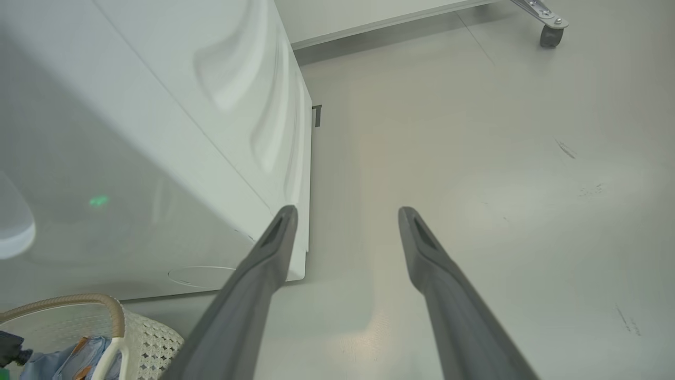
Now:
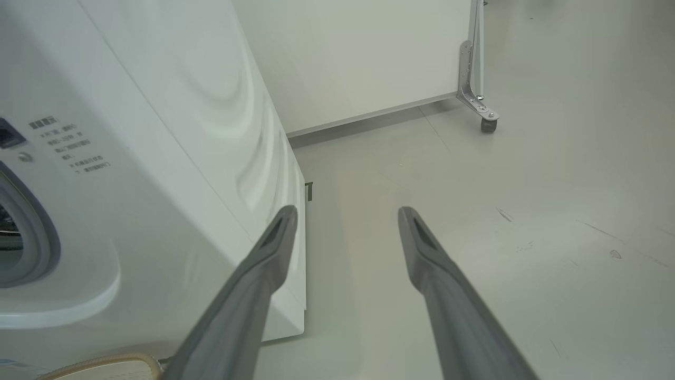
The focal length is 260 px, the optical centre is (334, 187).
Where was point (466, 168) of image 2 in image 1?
[518, 89]
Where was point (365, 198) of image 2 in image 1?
[385, 124]
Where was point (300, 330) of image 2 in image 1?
[301, 275]
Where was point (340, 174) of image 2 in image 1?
[355, 95]
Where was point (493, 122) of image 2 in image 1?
[559, 31]
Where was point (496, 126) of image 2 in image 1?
[561, 37]
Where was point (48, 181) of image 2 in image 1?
out of view
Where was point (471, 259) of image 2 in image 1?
[518, 202]
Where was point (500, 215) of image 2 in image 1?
[560, 149]
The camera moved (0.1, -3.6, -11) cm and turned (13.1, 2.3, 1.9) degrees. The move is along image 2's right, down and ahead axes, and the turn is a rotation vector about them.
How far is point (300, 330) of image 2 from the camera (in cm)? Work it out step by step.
Same point in image 1: (301, 275)
Lens distortion: small
Corrected for the turn = (301, 275) rotated by (-13.1, -2.3, -1.9) degrees = (290, 350)
Shift in y = 350 - 330 = 20 px
Pixels from centre = 350 - 187 = 163 px
Depth = (focal length × move down - pixels from centre × move ahead) / shift = (260 × (-3.6) - 163 × (-11)) / 20 = (-936 - (-1793)) / 20 = 857 / 20 = 42.9 cm
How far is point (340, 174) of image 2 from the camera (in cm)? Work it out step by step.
Same point in image 1: (355, 95)
Lens distortion: small
Corrected for the turn = (355, 95) rotated by (-13.1, -2.3, -1.9) degrees = (342, 158)
Shift in y = 158 - 174 = -16 px
Pixels from centre = 158 - 187 = -29 px
Depth = (focal length × move down - pixels from centre × move ahead) / shift = (260 × (-3.6) - (-29) × (-11)) / (-16) = (-936 - 319) / (-16) = -1255 / (-16) = 78.4 cm
